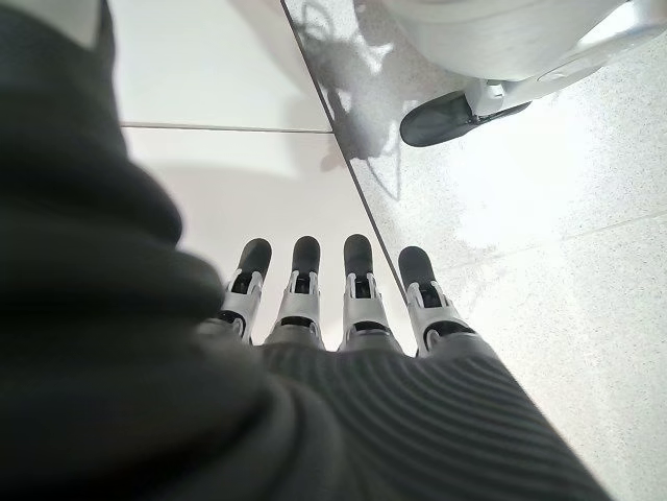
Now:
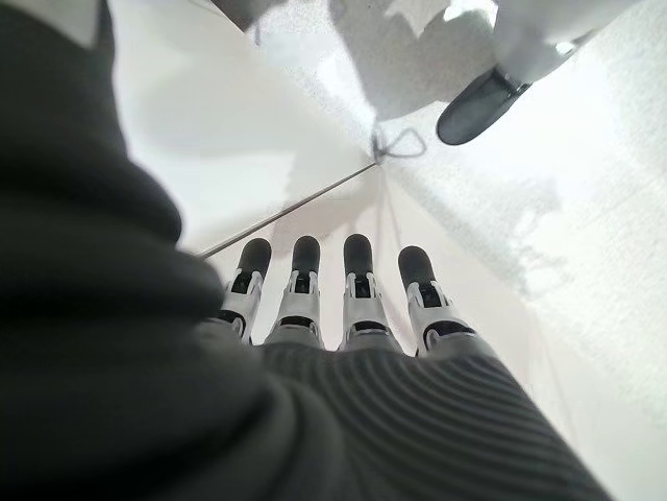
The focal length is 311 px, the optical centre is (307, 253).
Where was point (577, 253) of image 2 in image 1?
[467, 280]
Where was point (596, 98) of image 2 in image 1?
[537, 155]
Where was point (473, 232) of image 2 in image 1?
[396, 232]
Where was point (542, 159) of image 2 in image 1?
[474, 190]
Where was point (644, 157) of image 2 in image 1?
[552, 221]
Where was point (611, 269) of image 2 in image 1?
[486, 303]
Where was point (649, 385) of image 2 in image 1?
hidden
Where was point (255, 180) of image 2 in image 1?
[173, 89]
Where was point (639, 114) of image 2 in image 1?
[565, 183]
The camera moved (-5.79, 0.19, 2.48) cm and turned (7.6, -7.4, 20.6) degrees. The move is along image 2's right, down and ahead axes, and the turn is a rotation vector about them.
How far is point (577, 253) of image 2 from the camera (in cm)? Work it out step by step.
In image 1: (467, 280)
Lens distortion: small
With the camera's turn undone = (467, 280) rotated by (-7.6, 7.4, -20.6) degrees = (529, 254)
Shift in x = 529 − 577 = -48 px
Pixels from centre = 529 − 307 = 222 px
Depth = (focal length × move right − pixels from centre × move ahead) / shift = (311 × (-5.79) − 222 × 2.48) / (-48) = (-1800.69 − 550.56) / (-48) = -2351.25 / (-48) = 49.0 cm
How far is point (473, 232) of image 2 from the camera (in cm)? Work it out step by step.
In image 1: (396, 232)
Lens distortion: small
With the camera's turn undone = (396, 232) rotated by (-7.6, 7.4, -20.6) degrees = (433, 234)
Shift in x = 433 − 473 = -40 px
Pixels from centre = 433 − 307 = 126 px
Depth = (focal length × move right − pixels from centre × move ahead) / shift = (311 × (-5.79) − 126 × 2.48) / (-40) = (-1800.69 − 312.48) / (-40) = -2113.17 / (-40) = 52.8 cm
